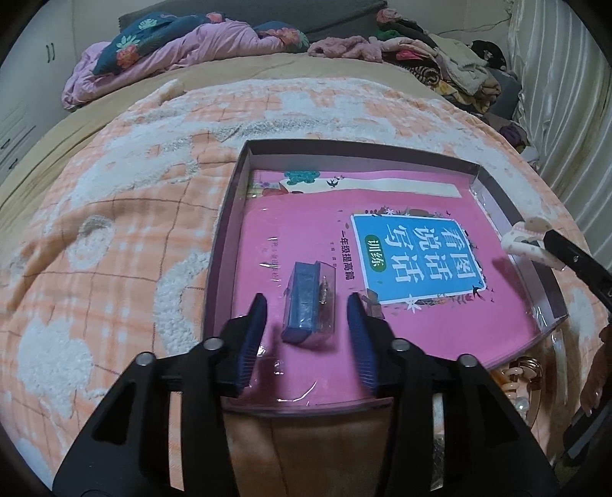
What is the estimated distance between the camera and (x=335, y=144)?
229 mm

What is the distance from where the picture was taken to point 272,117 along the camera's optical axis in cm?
33.7

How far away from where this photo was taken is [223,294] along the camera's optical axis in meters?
0.135

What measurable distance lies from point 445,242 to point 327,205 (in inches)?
4.60

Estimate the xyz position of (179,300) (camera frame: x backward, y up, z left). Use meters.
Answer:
(-0.147, -0.041, 0.090)

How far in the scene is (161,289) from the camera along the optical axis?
0.492 feet

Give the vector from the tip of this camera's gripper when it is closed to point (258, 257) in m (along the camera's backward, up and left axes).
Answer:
(-0.043, 0.024, 0.035)

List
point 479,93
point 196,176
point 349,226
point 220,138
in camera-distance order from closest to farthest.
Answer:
point 349,226 < point 196,176 < point 220,138 < point 479,93

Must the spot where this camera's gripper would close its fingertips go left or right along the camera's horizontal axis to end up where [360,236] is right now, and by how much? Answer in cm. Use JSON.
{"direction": "right", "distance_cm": 4.5}

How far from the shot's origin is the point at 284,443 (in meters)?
0.097

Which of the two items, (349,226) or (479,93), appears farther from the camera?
(479,93)

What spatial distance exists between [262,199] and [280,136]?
5.20 inches

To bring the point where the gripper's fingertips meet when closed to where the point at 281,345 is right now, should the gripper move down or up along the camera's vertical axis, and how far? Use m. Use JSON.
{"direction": "down", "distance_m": 0.029}

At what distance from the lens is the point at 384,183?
24.2 centimetres

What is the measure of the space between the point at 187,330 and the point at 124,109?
74.6 centimetres

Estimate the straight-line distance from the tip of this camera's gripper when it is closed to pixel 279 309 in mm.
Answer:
28

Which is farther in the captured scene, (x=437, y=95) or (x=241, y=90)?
(x=437, y=95)

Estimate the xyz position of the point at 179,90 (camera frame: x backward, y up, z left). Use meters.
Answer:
(-0.453, 0.396, 0.327)

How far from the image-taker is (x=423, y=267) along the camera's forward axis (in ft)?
0.572

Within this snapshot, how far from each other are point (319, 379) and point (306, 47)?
147.7cm

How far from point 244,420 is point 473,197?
34.2 cm

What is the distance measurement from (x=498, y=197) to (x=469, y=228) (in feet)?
0.248

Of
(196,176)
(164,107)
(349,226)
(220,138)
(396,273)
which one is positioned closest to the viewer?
(396,273)

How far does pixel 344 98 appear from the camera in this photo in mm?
441

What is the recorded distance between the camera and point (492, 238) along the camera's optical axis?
208mm

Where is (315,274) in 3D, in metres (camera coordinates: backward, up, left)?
(-0.133, -0.018, -0.006)

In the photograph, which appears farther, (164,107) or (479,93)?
(479,93)
